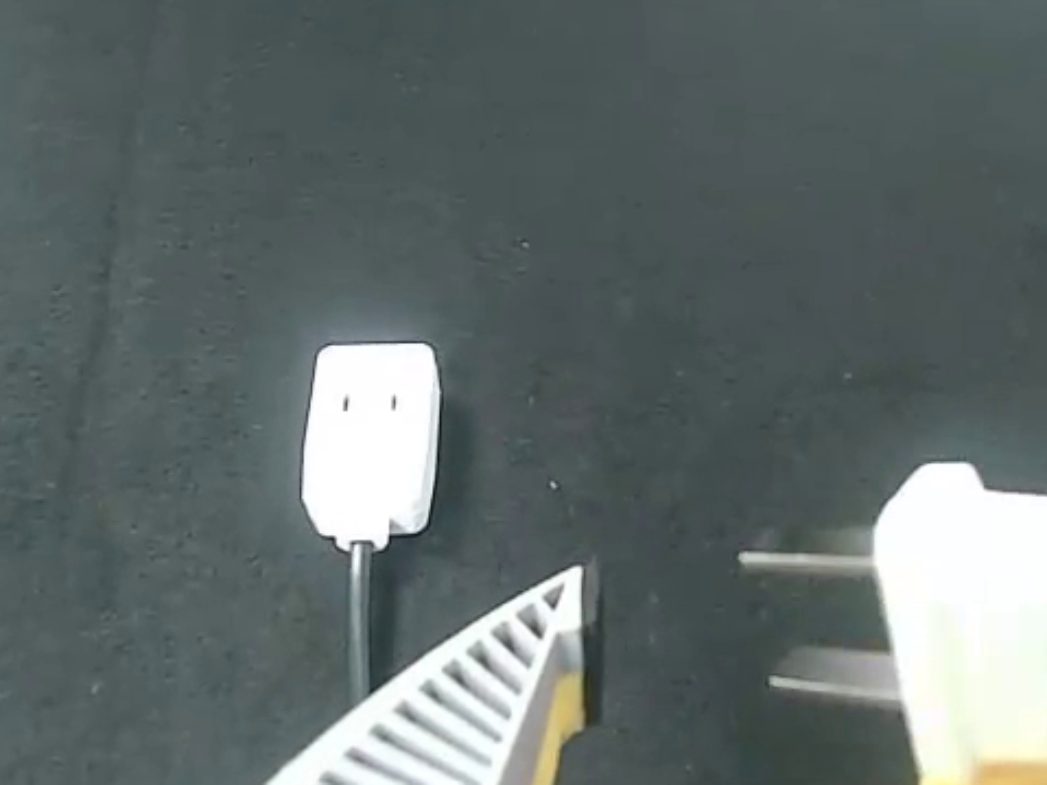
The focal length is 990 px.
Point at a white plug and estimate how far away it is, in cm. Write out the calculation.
Location: (374, 401)
Opposite edges: (304, 442), (435, 450)
Span in pixels = sqrt((435 - 304)^2 + (450 - 442)^2) = 131 px
Actual span ≈ 3.2 cm
Depth = focal length * actual span / span in pixels = 990 * 3.2 / 131 = 24.2 cm
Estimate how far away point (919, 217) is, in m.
0.350
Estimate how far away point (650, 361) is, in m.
0.300
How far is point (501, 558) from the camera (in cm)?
25.6
